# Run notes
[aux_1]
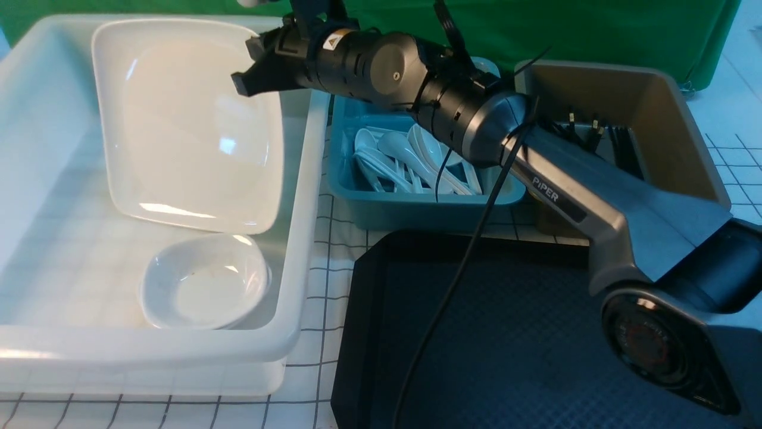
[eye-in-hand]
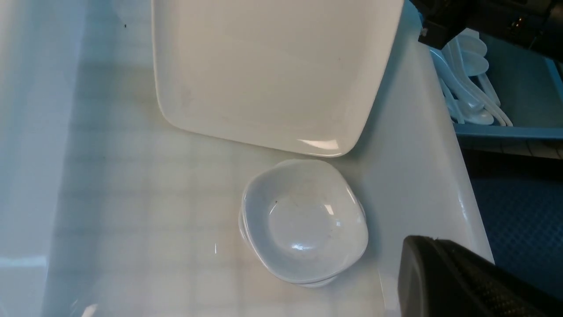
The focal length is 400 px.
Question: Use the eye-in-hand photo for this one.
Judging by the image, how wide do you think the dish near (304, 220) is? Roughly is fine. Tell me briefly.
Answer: Measured across, the dish near (304, 220) comes to 13 cm.

